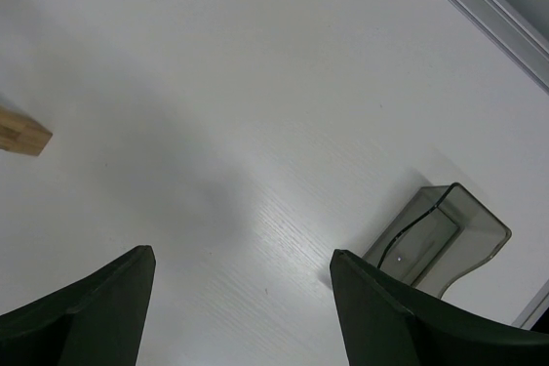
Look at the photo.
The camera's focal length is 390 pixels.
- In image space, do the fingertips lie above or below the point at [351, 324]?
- The fingertips appear above the point at [351, 324] in the 2D image.
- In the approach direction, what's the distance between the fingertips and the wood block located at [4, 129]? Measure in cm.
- The wood block located at [4, 129] is 17.7 cm ahead.
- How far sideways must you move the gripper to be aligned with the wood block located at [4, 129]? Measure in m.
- 0.200 m left.
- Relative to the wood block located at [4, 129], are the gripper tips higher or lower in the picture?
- In the picture, the gripper tips appear lower than the wood block located at [4, 129].
